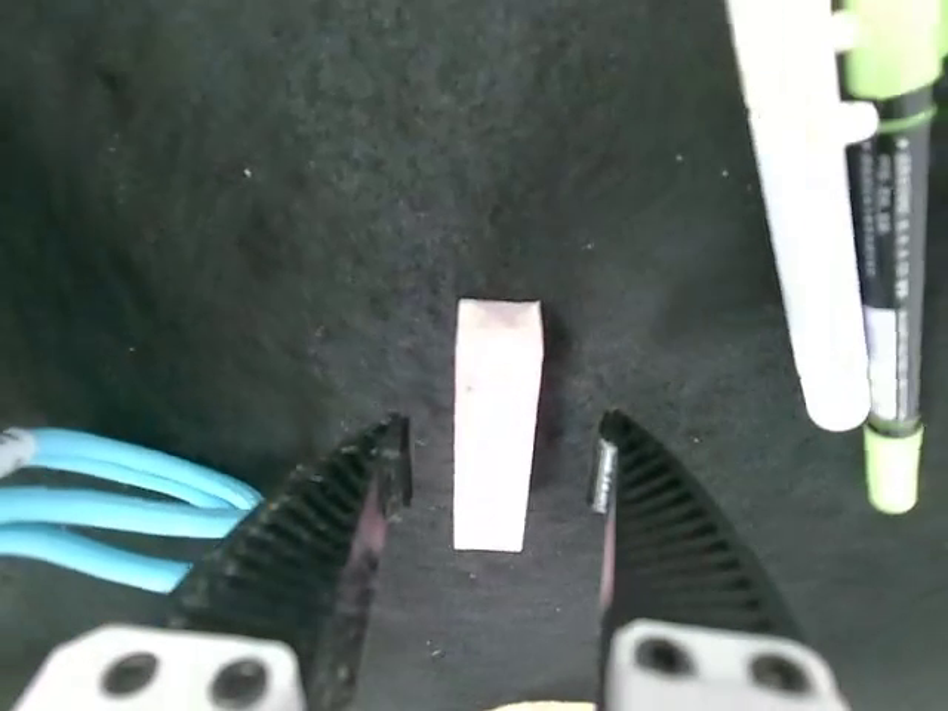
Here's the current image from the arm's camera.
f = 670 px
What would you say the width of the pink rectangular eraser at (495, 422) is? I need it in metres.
0.016
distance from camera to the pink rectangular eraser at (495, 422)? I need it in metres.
0.134
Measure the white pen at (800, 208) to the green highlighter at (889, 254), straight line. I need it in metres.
0.019
